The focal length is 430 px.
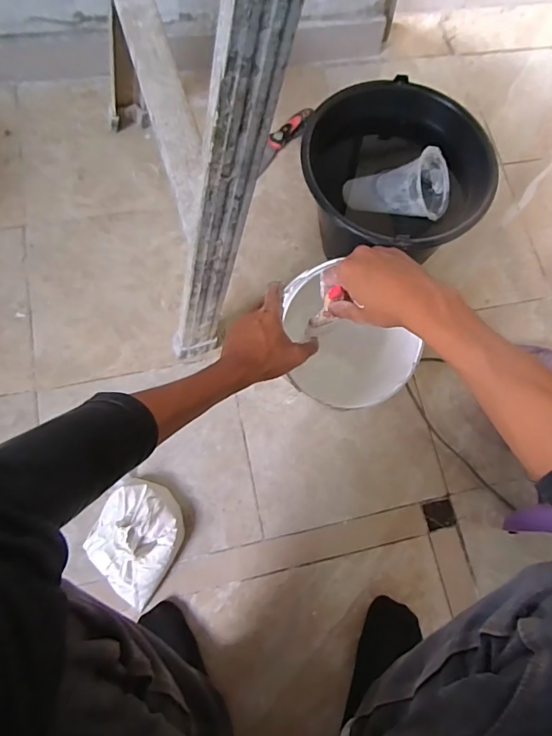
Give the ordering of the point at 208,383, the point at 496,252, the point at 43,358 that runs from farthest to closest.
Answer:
the point at 496,252 → the point at 43,358 → the point at 208,383

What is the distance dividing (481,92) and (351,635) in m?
1.033

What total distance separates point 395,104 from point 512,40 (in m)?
0.547

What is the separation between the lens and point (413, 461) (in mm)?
660

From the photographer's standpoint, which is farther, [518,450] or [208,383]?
[208,383]

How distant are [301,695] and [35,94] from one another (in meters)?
1.079

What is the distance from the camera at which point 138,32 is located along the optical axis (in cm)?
60.7

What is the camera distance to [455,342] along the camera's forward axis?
364 mm

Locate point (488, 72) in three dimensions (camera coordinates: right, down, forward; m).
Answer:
(0.443, -0.608, 0.911)

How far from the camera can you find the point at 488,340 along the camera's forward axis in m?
0.350

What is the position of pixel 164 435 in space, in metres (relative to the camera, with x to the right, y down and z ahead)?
(-0.098, 0.063, 0.396)

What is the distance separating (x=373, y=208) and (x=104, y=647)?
2.057 ft

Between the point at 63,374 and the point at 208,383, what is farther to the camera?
the point at 63,374

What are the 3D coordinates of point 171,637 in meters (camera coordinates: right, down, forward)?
(-0.138, 0.362, 0.568)

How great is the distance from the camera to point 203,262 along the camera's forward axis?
531mm

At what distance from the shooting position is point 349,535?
2.065ft

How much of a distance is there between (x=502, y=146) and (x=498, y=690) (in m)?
0.921

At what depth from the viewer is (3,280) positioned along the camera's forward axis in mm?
755

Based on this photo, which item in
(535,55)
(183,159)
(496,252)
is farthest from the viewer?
(535,55)

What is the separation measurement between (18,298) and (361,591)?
2.303 ft

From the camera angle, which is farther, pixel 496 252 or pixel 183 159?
pixel 496 252

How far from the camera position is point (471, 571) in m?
0.607

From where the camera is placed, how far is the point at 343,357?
2.249ft
